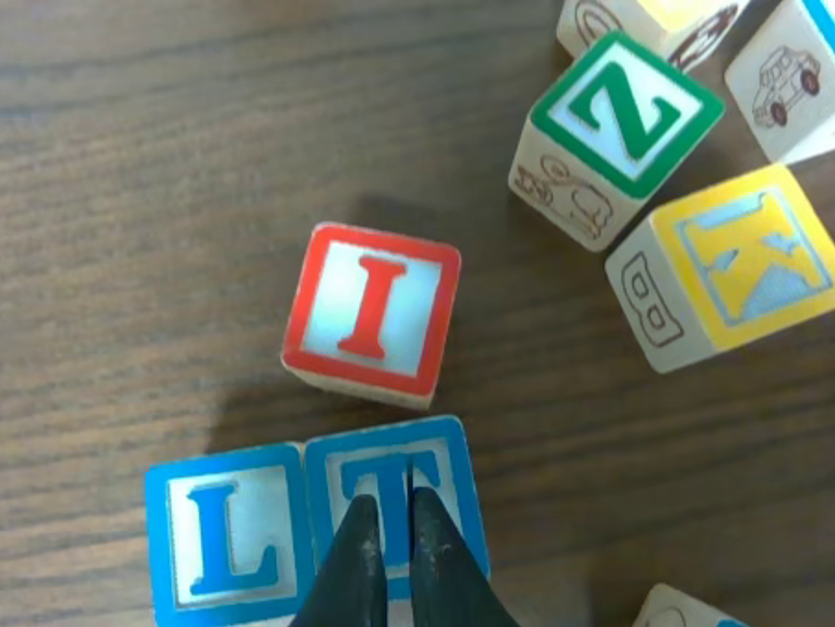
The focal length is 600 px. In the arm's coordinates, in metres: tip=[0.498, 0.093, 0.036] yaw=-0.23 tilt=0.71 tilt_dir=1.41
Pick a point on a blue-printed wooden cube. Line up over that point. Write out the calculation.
Blue-printed wooden cube: pixel (231, 559)
Where the gripper would land: (390, 535)
Offset right in the image ≈ -0.028 m
Offset up in the image ≈ -0.003 m
Image right, in the arm's axes = (cos(yaw), sin(yaw)) = (cos(-0.23), sin(-0.23)) = (0.974, -0.228)
Image up, in the arm's axes = (-sin(yaw), cos(yaw)) = (0.228, 0.974)
Move = offset right × image right + offset up × image up = -0.028 × (0.974, -0.228) + (-0.003) × (0.228, 0.974) = (-0.028, 0.003) m
Target = tip + move = (0.498, 0.093) + (-0.028, 0.003) = (0.470, 0.096) m
Distance to move = √((-0.028)² + 0.003²) = 0.028 m
Lined up before the move (within 0.02 m)? 0.028 ≥ 0.02, so no
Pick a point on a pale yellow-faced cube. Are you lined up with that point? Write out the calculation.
Pale yellow-faced cube: pixel (727, 270)
Where the gripper would land: (390, 535)
Offset right in the image ≈ 0.065 m
Offset up in the image ≈ 0.051 m
Image right, in the arm's axes = (cos(yaw), sin(yaw)) = (cos(-0.23), sin(-0.23)) = (0.974, -0.228)
Image up, in the arm's axes = (-sin(yaw), cos(yaw)) = (0.228, 0.974)
Move = offset right × image right + offset up × image up = 0.065 × (0.974, -0.228) + 0.051 × (0.228, 0.974) = (0.075, 0.035) m
Target = tip + move = (0.498, 0.093) + (0.075, 0.035) = (0.573, 0.128) m
Distance to move = √(0.075² + 0.035²) = 0.083 m
Lined up (within 0.02 m)? 0.083 ≥ 0.02, so no
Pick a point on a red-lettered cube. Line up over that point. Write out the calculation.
Red-lettered cube: pixel (378, 283)
Where the gripper would land: (390, 535)
Offset right in the image ≈ -0.001 m
Offset up in the image ≈ 0.049 m
Image right, in the arm's axes = (cos(yaw), sin(yaw)) = (cos(-0.23), sin(-0.23)) = (0.974, -0.228)
Image up, in the arm's axes = (-sin(yaw), cos(yaw)) = (0.228, 0.974)
Move = offset right × image right + offset up × image up = -0.001 × (0.974, -0.228) + 0.049 × (0.228, 0.974) = (0.010, 0.048) m
Target = tip + move = (0.498, 0.093) + (0.010, 0.048) = (0.508, 0.141) m
Distance to move = √(0.010² + 0.048²) = 0.049 m
Lined up before the move (within 0.02 m)? 0.049 ≥ 0.02, so no
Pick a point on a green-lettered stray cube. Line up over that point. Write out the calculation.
Green-lettered stray cube: pixel (625, 113)
Where the gripper would land: (390, 535)
Offset right in the image ≈ 0.049 m
Offset up in the image ≈ 0.084 m
Image right, in the arm's axes = (cos(yaw), sin(yaw)) = (cos(-0.23), sin(-0.23)) = (0.974, -0.228)
Image up, in the arm's axes = (-sin(yaw), cos(yaw)) = (0.228, 0.974)
Move = offset right × image right + offset up × image up = 0.049 × (0.974, -0.228) + 0.084 × (0.228, 0.974) = (0.067, 0.071) m
Target = tip + move = (0.498, 0.093) + (0.067, 0.071) = (0.565, 0.164) m
Distance to move = √(0.067² + 0.071²) = 0.098 m
Lined up before the move (within 0.02 m)? 0.098 ≥ 0.02, so no
